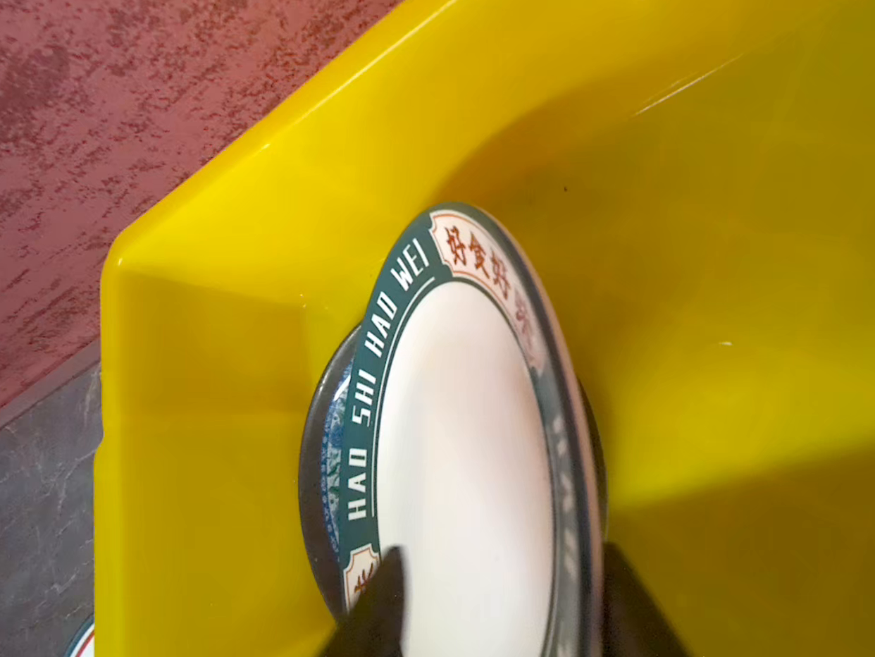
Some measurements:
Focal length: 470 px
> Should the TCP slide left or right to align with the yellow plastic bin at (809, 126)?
I'd say right.
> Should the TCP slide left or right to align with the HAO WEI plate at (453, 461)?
I'd say left.
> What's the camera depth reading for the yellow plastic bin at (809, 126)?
Estimated at 16.9 cm.
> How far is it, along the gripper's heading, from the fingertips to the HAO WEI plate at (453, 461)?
Approx. 4.8 cm.
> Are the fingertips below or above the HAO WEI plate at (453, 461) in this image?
The fingertips appear below the HAO WEI plate at (453, 461) in the image.
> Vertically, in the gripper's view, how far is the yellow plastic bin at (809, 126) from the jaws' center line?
Around 6.6 cm up, I think.
